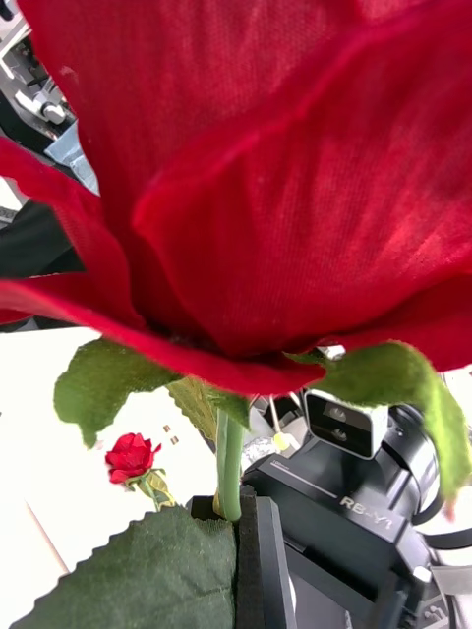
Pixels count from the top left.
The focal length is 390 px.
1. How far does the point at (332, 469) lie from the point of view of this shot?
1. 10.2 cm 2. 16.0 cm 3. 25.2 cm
3
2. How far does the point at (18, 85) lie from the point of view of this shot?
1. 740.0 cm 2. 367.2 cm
2
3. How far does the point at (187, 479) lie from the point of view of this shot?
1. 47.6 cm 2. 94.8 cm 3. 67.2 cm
3
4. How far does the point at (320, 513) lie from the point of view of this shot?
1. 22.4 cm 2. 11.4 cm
1
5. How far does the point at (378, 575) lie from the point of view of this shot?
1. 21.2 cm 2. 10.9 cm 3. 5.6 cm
1
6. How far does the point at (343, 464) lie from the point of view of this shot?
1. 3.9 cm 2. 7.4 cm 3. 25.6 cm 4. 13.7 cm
3
